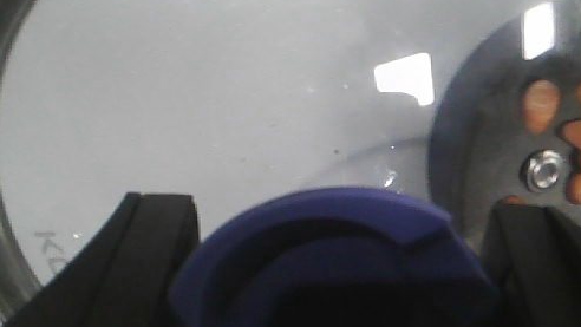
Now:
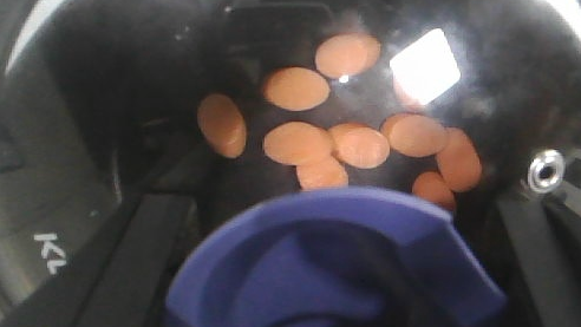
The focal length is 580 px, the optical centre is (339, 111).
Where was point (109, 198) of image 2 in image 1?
[475, 145]
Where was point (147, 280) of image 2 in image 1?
on the gripper
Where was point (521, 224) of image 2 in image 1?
on the gripper
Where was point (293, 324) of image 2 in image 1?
moved
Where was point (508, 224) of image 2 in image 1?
on the gripper
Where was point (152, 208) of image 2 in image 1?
on the gripper
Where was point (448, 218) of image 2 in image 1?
on the gripper
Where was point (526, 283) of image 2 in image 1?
on the gripper
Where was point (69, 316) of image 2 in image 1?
on the gripper
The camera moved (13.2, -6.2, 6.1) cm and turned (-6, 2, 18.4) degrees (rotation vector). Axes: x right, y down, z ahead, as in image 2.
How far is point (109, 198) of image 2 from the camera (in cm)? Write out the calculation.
Same point in image 1: (475, 145)
Lens distortion: small
With the camera's turn undone = (475, 145) rotated by (6, -2, -18.4) degrees = (449, 44)
Parallax in x = 449 - 109 = 340 px
Pixels from centre = 449 - 339 = 110 px
Depth = (focal length × move right - pixels from centre × move ahead) / parallax = (580 × 13.2 - 110 × 6.1) / 340 = (7656 - 671) / 340 = 6985 / 340 = 20.5 cm
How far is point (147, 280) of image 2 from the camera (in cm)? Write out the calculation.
Same point in image 1: it moves with the camera, so can't triangulate
Depth by eye ≈ 8.7 cm
